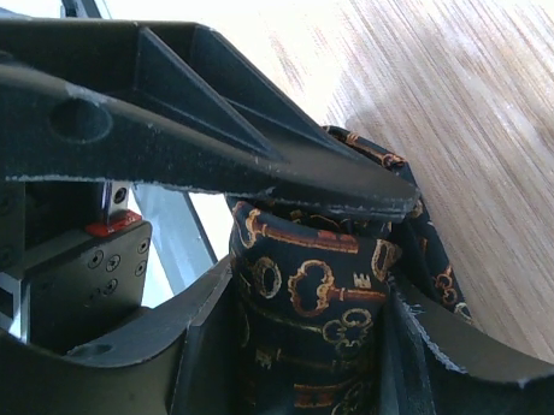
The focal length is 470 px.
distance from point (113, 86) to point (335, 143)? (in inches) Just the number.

2.2

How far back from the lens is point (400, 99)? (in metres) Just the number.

0.136

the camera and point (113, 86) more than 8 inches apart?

no

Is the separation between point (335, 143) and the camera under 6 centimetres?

no

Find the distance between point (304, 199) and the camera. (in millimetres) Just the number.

105

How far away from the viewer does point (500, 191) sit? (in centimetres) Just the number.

11.4

